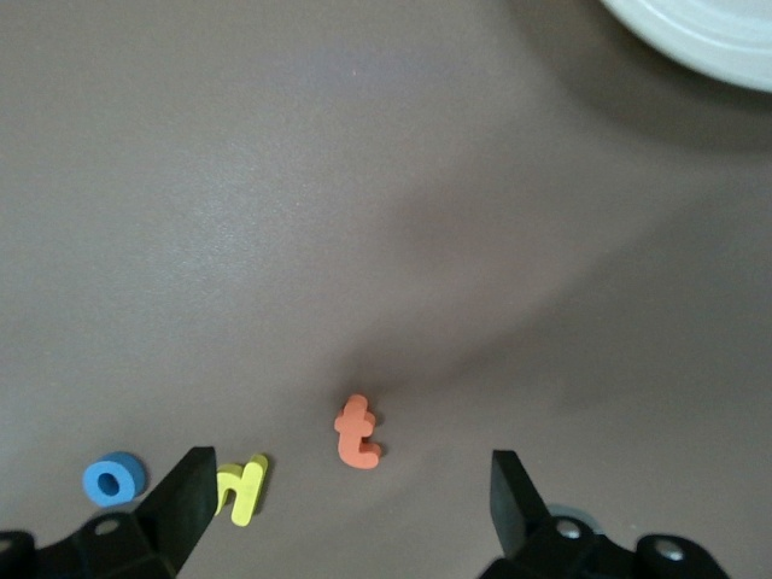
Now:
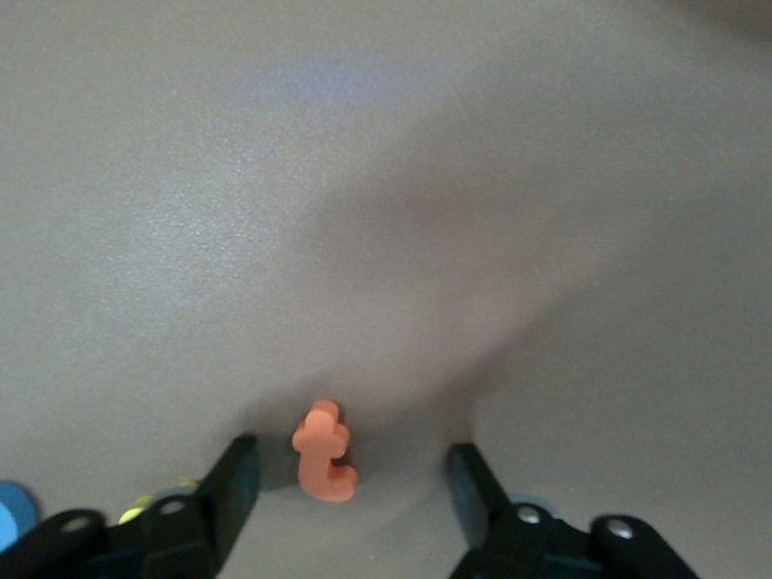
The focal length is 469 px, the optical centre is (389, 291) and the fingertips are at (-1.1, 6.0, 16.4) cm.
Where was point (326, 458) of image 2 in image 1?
[358, 437]
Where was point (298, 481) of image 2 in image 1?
[337, 452]
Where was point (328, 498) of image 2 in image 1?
[359, 466]
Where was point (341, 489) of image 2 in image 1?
[370, 459]
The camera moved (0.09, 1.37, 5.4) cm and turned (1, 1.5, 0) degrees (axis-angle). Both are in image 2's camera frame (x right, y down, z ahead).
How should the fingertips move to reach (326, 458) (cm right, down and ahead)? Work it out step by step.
Same point in image 1: (358, 437)
Lens distortion: small
Without the rotation = (358, 437) rotated by (-1, -1.5, 0) degrees = (345, 446)
Shift in x = 345 − 326 = 19 px
Pixels from centre = 345 − 389 = -44 px
Depth = (focal length × move right − pixels from centre × move ahead) / shift = (469 × 0.09 − (-44) × 5.4) / 19 = (42.21 − (-237.6)) / 19 = 279.81 / 19 = 14.7 cm
Right of the camera = (x − centre x) × depth / focal length = (326 − 389) × 14.7 / 469 = -2.0 cm
Down from the camera = (y − centre y) × depth / focal length = (458 − 291) × 14.7 / 469 = 5.2 cm
Offset = (right, down, depth) − fingertips = (-2.0, 5.2, 14.7) − (-1.1, 6.0, 16.4) = (-0.9, -0.8, -1.7) cm
Would the fingertips close on that exact spot? yes
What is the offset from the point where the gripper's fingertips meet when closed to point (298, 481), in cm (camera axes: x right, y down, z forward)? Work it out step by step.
Same point in image 1: (337, 452)
Lens distortion: small
Without the rotation = (337, 452) rotated by (-1, -1.5, 0) degrees = (324, 462)
Shift in x = 324 − 298 = 26 px
Pixels from centre = 324 − 389 = -65 px
Depth = (focal length × move right − pixels from centre × move ahead) / shift = (469 × 0.09 − (-65) × 5.4) / 26 = (42.21 − (-351)) / 26 = 393.21 / 26 = 15.1 cm
Right of the camera = (x − centre x) × depth / focal length = (298 − 389) × 15.1 / 469 = -2.9 cm
Down from the camera = (y − centre y) × depth / focal length = (481 − 291) × 15.1 / 469 = 6.1 cm
Offset = (right, down, depth) − fingertips = (-2.9, 6.1, 15.1) − (-1.1, 6.0, 16.4) = (-1.8, 0.1, -1.3) cm
Would the fingertips close on that exact spot? yes
